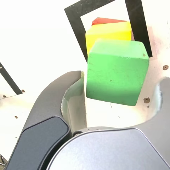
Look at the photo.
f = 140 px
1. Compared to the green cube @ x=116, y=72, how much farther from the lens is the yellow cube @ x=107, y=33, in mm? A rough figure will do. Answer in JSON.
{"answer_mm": 29}
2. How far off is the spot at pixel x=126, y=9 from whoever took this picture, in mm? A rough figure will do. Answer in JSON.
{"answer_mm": 177}
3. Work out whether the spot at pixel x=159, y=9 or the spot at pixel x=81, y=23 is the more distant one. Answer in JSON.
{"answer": "spot at pixel x=81, y=23"}
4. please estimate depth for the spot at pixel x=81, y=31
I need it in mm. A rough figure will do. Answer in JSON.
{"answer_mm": 205}
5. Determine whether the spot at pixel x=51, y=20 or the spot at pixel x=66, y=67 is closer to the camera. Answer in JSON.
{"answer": "spot at pixel x=51, y=20"}
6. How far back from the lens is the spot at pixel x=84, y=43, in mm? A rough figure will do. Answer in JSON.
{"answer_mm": 213}
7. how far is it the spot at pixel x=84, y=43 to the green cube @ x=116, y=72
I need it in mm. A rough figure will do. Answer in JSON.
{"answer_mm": 135}
